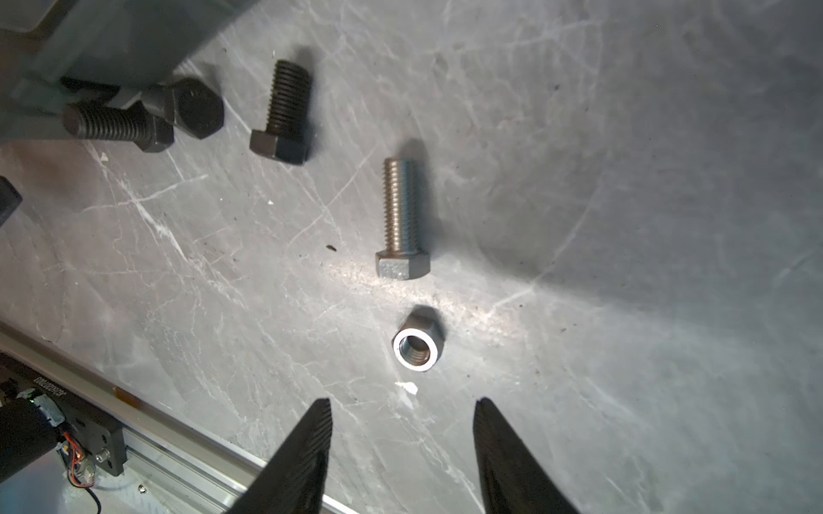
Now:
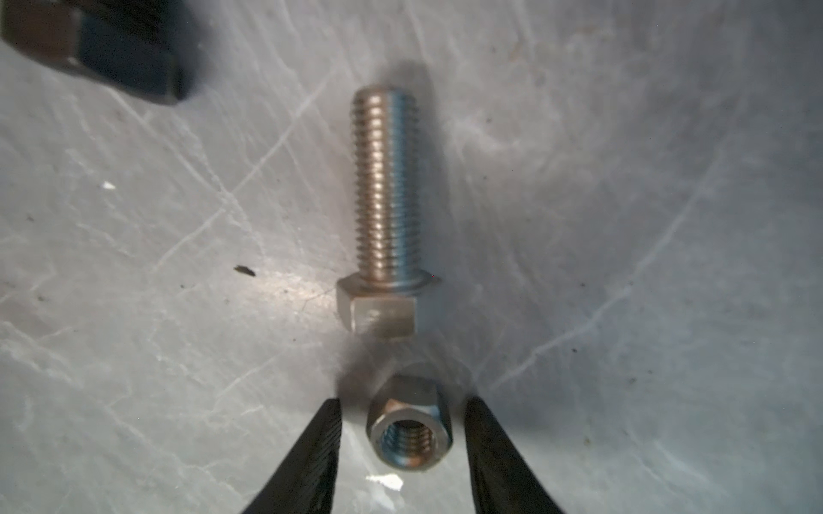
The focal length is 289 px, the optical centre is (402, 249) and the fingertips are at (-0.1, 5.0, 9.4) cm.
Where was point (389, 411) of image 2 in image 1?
[404, 330]
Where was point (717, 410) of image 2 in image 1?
[630, 358]
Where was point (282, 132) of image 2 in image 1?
[352, 175]
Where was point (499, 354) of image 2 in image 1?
[473, 306]
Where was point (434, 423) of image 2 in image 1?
[429, 340]
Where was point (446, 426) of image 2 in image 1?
[438, 344]
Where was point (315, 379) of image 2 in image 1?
[366, 314]
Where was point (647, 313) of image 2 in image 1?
[567, 283]
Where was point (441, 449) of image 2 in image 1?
[433, 357]
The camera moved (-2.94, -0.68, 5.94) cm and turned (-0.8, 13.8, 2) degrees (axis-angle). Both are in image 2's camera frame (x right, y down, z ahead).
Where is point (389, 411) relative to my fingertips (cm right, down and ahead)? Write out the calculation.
Same point in image 1: (404, 330)
Lens distortion: small
With the camera's turn undone = (404, 330) rotated by (0.8, -13.8, -2) degrees = (336, 329)
Shift in y = 329 - 411 = -82 px
Pixels from centre = 329 - 249 = 80 px
Depth = (focal length * move down - pixels from centre * move ahead) / shift = (289 * (-0.68) - 80 * 5.94) / (-82) = (-196.52 - 475.2) / (-82) = -671.72 / (-82) = 8.2 cm
Right of the camera: about -0.4 cm
Down from the camera: about 4.3 cm
From the fingertips = (right, down, depth) - fingertips = (-0.4, 4.3, 8.2) - (-0.1, 5.0, 9.4) = (-0.3, -0.7, -1.2) cm
If I closed now, would that point be between the fingertips? maybe
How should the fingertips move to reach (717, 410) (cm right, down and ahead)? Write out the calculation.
Same point in image 1: (630, 358)
Lens distortion: small
With the camera's turn undone = (630, 358) rotated by (0.8, -13.8, -2) degrees = (536, 333)
Shift in x = 536 - 717 = -181 px
Pixels from centre = 536 - 402 = 134 px
Depth = (focal length * move right - pixels from centre * move ahead) / shift = (289 * (-2.94) - 134 * 5.94) / (-181) = (-849.66 - 795.96) / (-181) = -1645.62 / (-181) = 9.1 cm
Right of the camera: about 10.0 cm
Down from the camera: about 4.8 cm
From the fingertips = (right, down, depth) - fingertips = (10.0, 4.8, 9.1) - (-0.1, 5.0, 9.4) = (10.1, -0.2, -0.3) cm
If I closed now, would that point be between the fingertips? no
